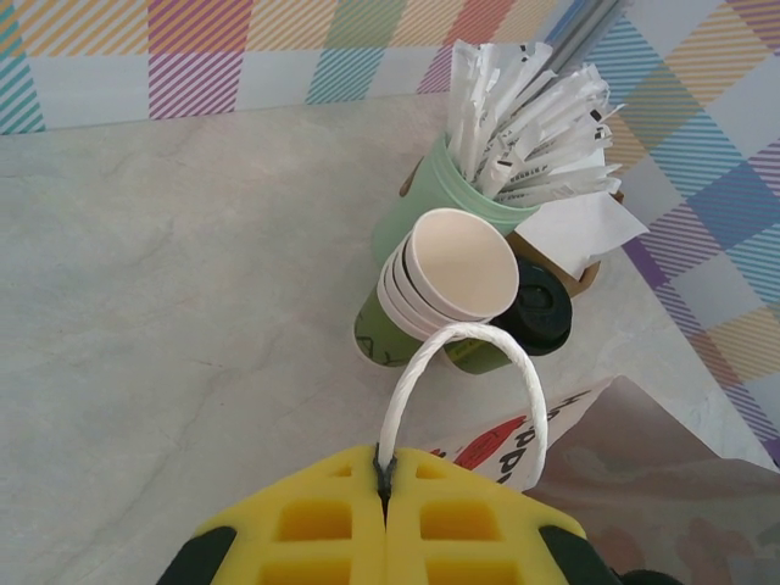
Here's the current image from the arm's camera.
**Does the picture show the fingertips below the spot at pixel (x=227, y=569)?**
No

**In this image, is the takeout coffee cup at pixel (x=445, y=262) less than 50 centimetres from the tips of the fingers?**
Yes

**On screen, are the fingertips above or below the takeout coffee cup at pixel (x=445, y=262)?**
Below

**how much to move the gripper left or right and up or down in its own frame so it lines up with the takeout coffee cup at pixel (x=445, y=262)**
4.8 centimetres to the right, 6.9 centimetres down

